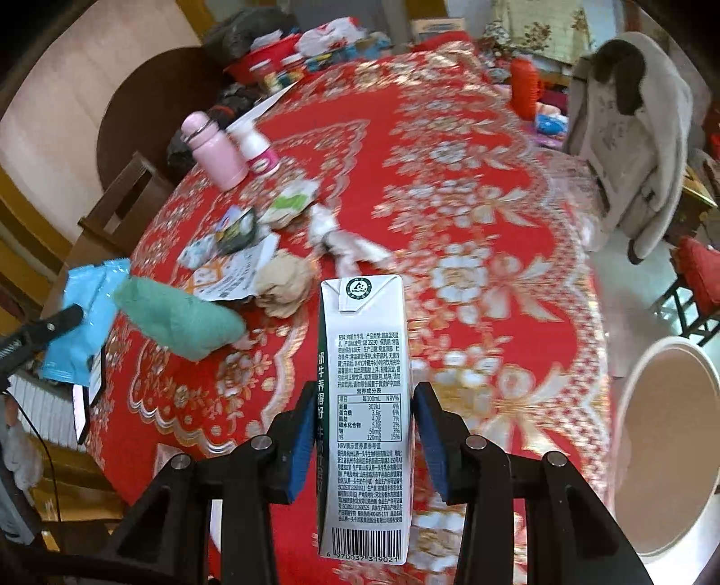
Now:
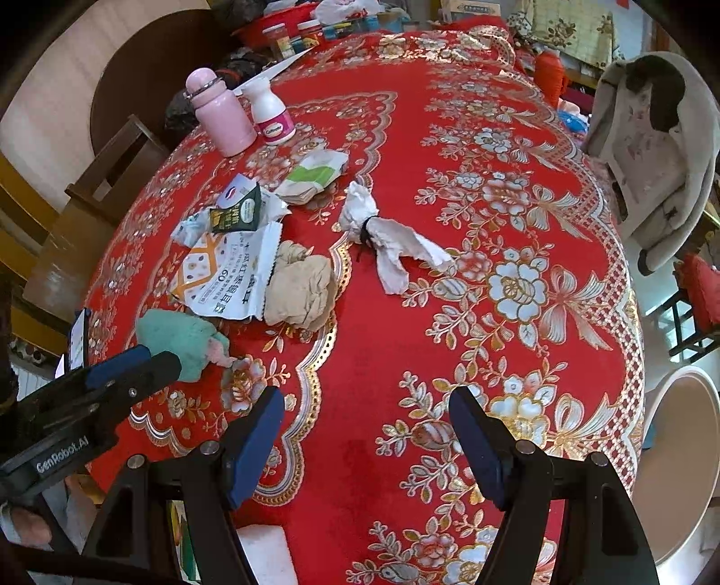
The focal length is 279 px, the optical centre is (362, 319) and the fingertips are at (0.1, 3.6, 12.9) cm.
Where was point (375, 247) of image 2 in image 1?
[334, 255]
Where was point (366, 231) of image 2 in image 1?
[325, 243]
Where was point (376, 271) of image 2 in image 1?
[335, 274]
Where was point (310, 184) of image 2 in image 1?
[287, 211]
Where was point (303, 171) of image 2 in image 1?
[283, 200]
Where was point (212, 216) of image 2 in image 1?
[216, 234]
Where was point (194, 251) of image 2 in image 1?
[202, 268]
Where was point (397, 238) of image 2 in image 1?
[351, 246]
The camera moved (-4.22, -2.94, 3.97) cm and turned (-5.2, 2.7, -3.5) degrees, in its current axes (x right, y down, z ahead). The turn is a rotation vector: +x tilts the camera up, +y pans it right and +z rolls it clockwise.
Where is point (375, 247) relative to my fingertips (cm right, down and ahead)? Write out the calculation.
In image 1: (334, 255)
Lens distortion: small
Without the rotation = (334, 255) rotated by (5.2, -2.7, 3.5) degrees = (325, 225)
Disparity in x = 325 − 375 = -50 px
Pixels from centre = 325 − 362 = -37 px
Depth = (focal length × move right − pixels from centre × move ahead) / disparity = (279 × (-4.22) − (-37) × 3.97) / (-50) = (-1177.38 − (-146.89)) / (-50) = -1030.49 / (-50) = 20.6 cm
Right of the camera ≈ 1.0 cm
Down from the camera ≈ -5.5 cm
Offset = (right, down, depth) − fingertips = (1.0, -5.5, 20.6) − (0.1, 3.6, 12.9) = (0.9, -9.1, 7.7) cm
Between the fingers? no
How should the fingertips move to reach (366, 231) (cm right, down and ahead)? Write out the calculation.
In image 1: (325, 243)
Lens distortion: small
Without the rotation = (325, 243) rotated by (5.2, -2.7, 3.5) degrees = (316, 212)
Disparity in x = 316 − 366 = -50 px
Pixels from centre = 316 − 362 = -46 px
Depth = (focal length × move right − pixels from centre × move ahead) / disparity = (279 × (-4.22) − (-46) × 3.97) / (-50) = (-1177.38 − (-182.62)) / (-50) = -994.76 / (-50) = 19.9 cm
Right of the camera ≈ 0.3 cm
Down from the camera ≈ -6.6 cm
Offset = (right, down, depth) − fingertips = (0.3, -6.6, 19.9) − (0.1, 3.6, 12.9) = (0.2, -10.2, 7.0) cm
Between the fingers? no
